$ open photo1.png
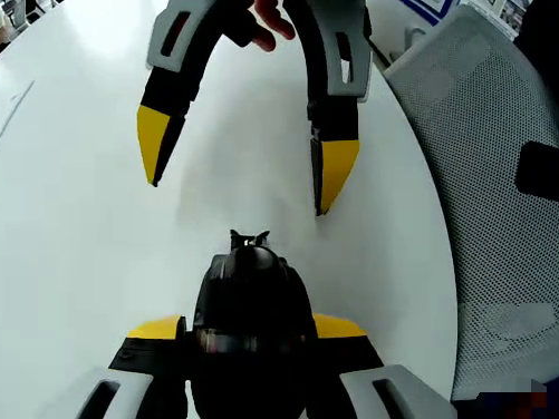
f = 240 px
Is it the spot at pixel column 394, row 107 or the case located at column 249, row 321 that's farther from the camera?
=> the spot at pixel column 394, row 107
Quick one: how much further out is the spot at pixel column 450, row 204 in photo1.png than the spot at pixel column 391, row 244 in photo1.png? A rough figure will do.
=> 51 millimetres
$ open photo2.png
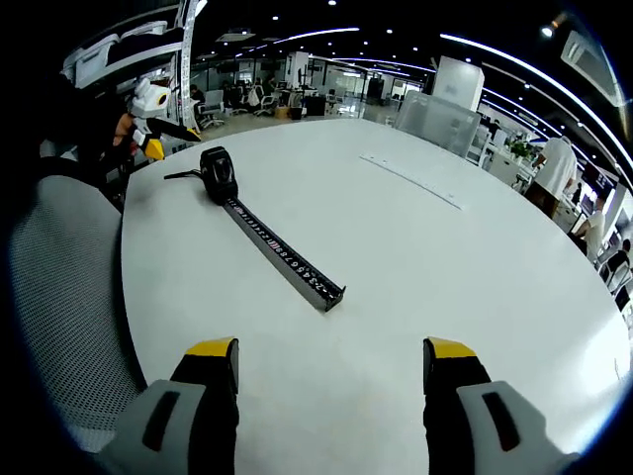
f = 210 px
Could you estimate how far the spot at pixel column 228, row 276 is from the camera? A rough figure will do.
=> 221 millimetres
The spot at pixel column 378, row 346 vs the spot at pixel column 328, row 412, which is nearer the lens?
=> the spot at pixel column 328, row 412
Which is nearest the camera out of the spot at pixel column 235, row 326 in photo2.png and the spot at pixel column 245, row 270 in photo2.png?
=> the spot at pixel column 235, row 326 in photo2.png
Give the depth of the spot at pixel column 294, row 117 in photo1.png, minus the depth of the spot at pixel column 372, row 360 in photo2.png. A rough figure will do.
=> 51 millimetres
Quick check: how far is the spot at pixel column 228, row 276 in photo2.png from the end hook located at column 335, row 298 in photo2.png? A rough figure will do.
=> 123 millimetres
